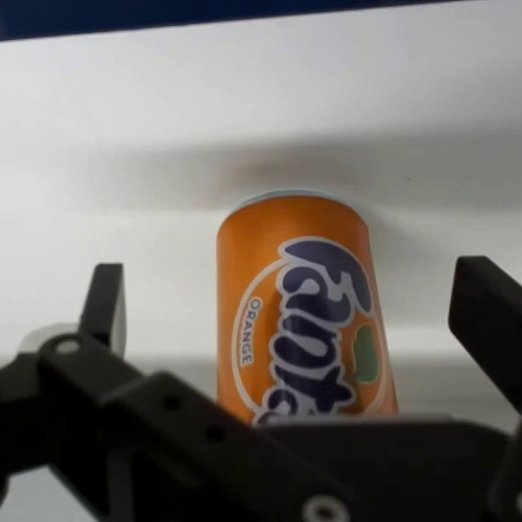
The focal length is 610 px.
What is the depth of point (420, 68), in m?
0.167
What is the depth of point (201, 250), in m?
0.251
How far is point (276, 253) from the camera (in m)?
0.201
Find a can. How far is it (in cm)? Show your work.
Location: (293, 296)
Edges: (217, 311), (378, 301)
Span in pixels = sqrt((378 - 217)^2 + (311 - 301)^2) = 161 px
Physical span: about 5.3 cm
Depth = focal length * physical span / span in pixels = 610 * 5.3 / 161 = 20.1 cm
